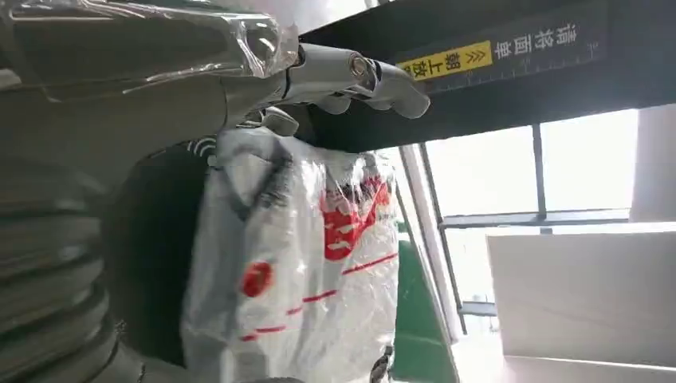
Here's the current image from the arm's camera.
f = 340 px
The distance from the camera to the spot at pixel (363, 46) is 37 cm.
The depth of the spot at pixel (402, 60) is 36 cm.
The distance from the spot at pixel (363, 46) to the spot at pixel (402, 60) is 5 cm.
